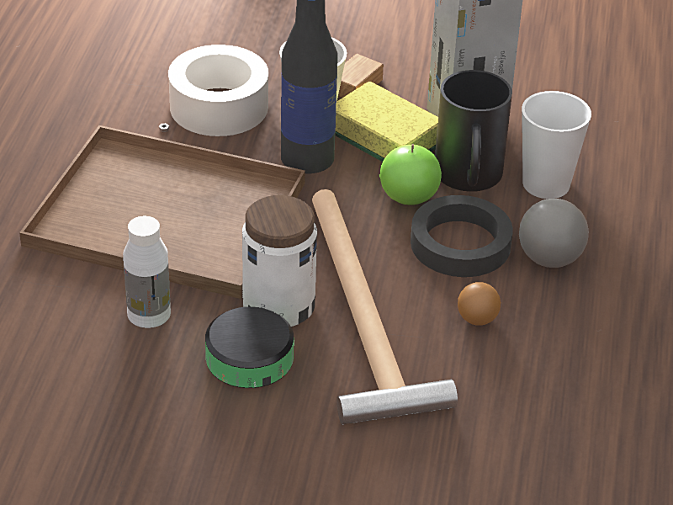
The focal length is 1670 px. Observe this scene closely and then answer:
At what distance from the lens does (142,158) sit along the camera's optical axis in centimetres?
185.7

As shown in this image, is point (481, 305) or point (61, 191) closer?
point (481, 305)

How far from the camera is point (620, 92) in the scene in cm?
198.7

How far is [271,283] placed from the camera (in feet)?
5.292

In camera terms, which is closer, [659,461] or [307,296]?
[659,461]

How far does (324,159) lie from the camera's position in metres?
1.845

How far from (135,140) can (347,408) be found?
0.484 m

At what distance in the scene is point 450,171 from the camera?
182.5 centimetres

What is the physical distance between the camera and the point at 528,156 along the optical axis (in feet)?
5.906

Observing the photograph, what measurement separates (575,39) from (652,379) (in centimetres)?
59.4

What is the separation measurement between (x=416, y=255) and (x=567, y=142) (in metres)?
0.201

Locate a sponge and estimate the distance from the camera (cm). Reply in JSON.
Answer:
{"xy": [383, 121], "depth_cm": 186.8}

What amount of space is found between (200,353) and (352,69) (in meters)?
0.484

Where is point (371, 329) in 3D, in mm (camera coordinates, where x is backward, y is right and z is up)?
(-1624, 34, -75)

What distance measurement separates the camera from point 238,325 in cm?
160.9

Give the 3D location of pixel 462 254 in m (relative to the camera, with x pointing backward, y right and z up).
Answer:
(-1.715, 0.129, -0.002)

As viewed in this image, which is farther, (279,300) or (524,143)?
(524,143)

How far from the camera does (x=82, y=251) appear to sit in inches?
67.67
